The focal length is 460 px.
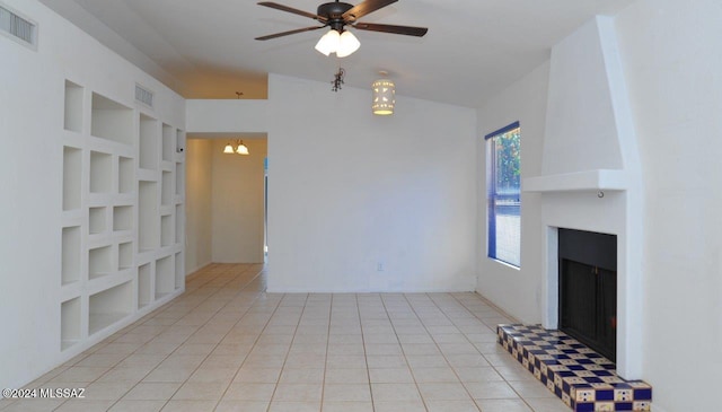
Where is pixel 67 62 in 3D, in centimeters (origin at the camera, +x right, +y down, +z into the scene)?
(-227, -111, 356)

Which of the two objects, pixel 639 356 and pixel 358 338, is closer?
pixel 639 356

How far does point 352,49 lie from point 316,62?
264 cm

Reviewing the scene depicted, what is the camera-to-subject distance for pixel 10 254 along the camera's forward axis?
117 inches

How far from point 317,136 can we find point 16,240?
3.93 metres

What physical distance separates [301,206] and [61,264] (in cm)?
320

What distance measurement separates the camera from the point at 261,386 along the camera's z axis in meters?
3.11

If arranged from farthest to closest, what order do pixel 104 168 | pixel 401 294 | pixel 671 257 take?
pixel 401 294
pixel 104 168
pixel 671 257

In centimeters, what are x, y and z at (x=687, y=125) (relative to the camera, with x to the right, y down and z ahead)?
(174, -43, 245)

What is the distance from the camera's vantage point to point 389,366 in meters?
3.52

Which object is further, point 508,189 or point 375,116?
point 375,116

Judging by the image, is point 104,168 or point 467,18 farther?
point 104,168

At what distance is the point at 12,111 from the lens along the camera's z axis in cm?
300

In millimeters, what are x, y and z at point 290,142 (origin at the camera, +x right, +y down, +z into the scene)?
(-974, -873, 6355)

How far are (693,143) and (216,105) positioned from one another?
555 centimetres

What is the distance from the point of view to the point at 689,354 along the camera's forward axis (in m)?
2.40

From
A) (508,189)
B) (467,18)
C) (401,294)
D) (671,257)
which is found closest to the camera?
(671,257)

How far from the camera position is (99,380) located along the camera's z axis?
3.20 m

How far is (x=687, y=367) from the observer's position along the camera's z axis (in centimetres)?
242

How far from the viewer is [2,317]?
289 centimetres

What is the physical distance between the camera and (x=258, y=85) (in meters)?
7.24

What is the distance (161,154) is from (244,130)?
3.96 ft

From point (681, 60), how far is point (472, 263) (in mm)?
4267
